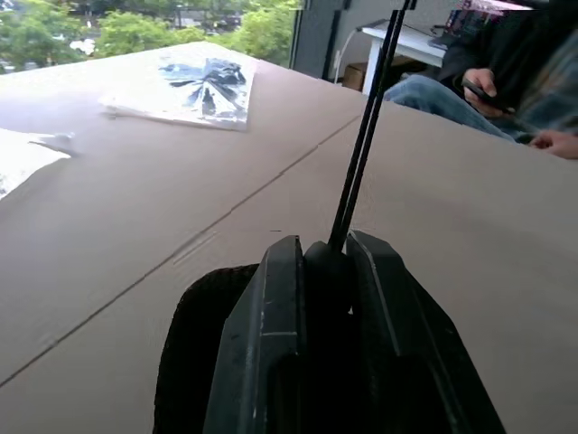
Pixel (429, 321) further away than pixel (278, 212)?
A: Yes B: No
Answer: B
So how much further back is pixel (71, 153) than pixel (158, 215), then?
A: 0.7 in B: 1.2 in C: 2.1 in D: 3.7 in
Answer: C
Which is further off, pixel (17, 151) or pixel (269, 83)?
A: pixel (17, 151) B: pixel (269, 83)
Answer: B
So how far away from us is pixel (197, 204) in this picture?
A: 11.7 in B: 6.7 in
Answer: A
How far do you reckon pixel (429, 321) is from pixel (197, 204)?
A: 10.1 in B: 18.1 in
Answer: A
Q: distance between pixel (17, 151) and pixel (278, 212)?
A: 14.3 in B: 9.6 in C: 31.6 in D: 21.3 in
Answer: B
